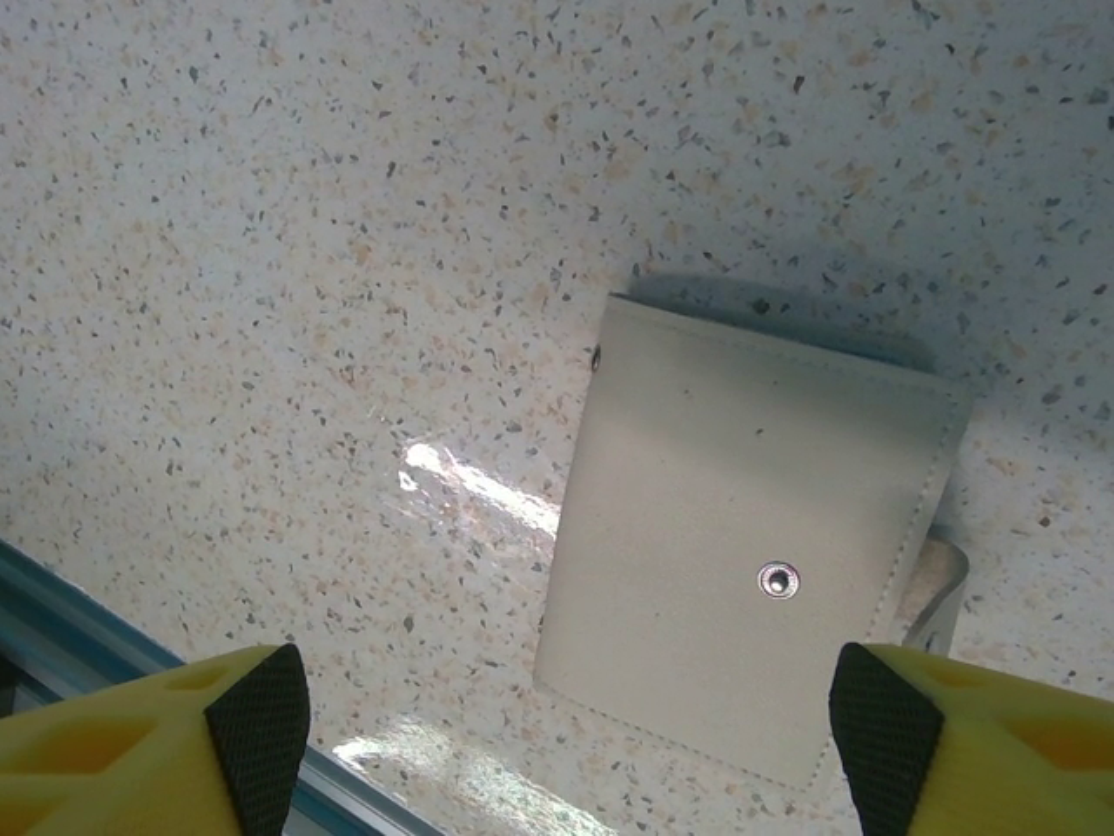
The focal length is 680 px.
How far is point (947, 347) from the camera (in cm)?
14.7
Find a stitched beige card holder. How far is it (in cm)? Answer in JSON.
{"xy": [740, 451], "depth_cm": 14.8}
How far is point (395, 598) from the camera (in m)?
0.209
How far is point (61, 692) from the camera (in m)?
0.274
